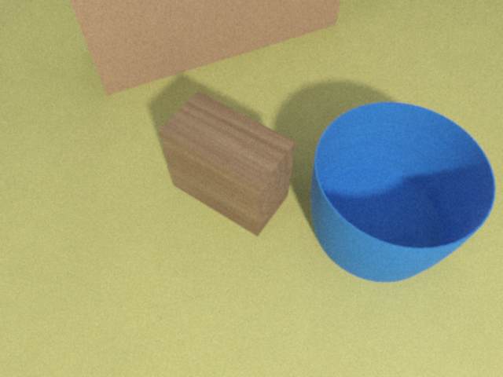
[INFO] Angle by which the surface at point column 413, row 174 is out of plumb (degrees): 10
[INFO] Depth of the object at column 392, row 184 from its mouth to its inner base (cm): 7
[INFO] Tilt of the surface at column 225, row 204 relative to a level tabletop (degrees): 90
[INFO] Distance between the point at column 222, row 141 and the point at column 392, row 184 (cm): 16
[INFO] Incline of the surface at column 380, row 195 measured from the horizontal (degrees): 0
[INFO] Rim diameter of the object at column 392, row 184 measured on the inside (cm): 12
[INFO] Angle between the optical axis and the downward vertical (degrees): 32
